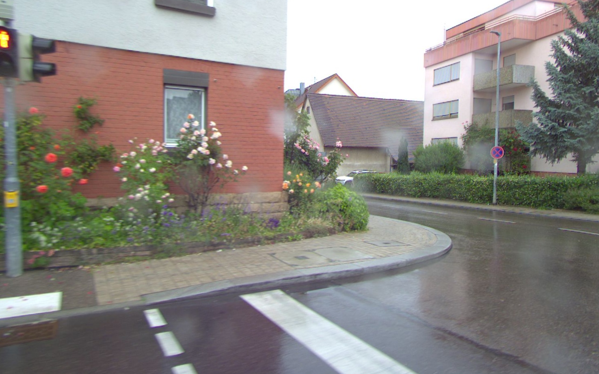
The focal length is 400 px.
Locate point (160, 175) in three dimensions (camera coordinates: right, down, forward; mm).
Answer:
(-2494, -194, 7137)

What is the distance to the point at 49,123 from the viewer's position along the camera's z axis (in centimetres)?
688

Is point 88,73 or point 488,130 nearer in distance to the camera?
point 88,73

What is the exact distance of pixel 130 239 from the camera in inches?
243

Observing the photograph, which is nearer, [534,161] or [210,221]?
[210,221]

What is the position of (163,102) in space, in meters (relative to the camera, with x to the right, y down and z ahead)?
(-2.77, -1.65, 8.03)

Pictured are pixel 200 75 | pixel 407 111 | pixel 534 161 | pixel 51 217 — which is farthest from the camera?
pixel 407 111

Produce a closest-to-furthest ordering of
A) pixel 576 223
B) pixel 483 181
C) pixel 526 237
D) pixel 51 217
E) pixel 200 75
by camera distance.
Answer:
pixel 51 217
pixel 200 75
pixel 576 223
pixel 526 237
pixel 483 181

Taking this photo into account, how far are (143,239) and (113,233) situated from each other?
459mm

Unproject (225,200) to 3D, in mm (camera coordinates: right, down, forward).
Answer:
(-1499, 269, 8030)

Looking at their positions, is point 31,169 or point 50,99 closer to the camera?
point 31,169

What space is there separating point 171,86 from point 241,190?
2.52m

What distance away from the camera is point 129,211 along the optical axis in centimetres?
647

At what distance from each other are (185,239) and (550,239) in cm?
1649

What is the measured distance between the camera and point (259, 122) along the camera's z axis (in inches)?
346

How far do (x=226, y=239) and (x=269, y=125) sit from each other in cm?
306

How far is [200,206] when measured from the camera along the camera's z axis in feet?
24.6

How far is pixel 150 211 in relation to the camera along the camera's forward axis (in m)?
7.03

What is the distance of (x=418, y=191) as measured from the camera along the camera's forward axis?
26.0 meters

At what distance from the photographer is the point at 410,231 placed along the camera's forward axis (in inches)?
372

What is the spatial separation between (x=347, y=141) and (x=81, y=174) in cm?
3329

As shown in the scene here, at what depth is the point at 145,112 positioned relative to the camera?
25.0ft

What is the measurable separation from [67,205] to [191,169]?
2215 millimetres
